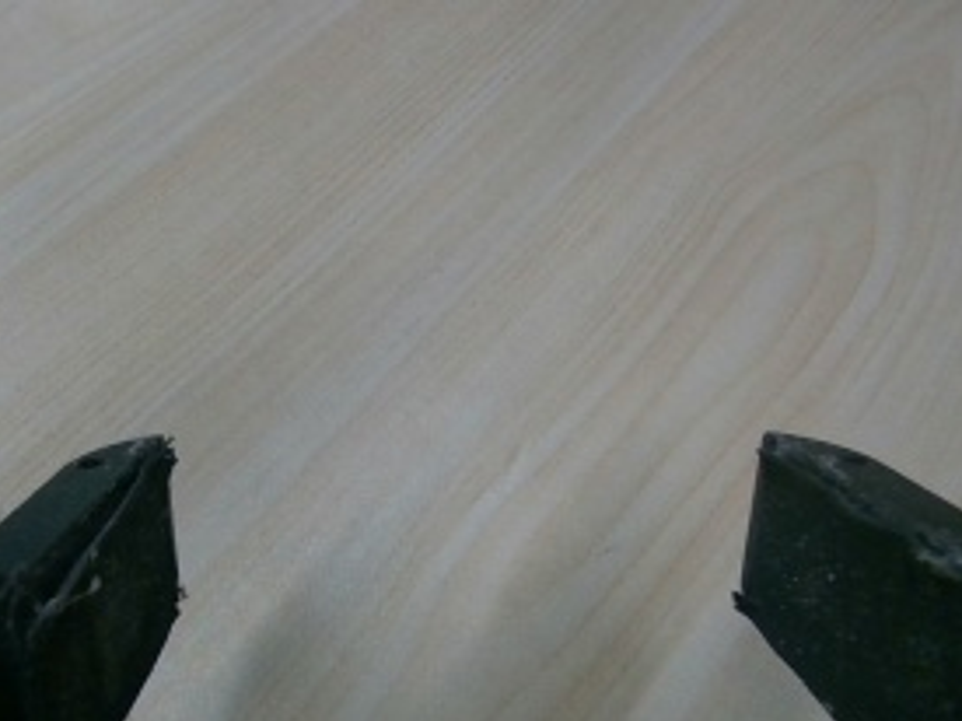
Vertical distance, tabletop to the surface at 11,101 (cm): 0
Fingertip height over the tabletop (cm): 2
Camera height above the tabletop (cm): 13
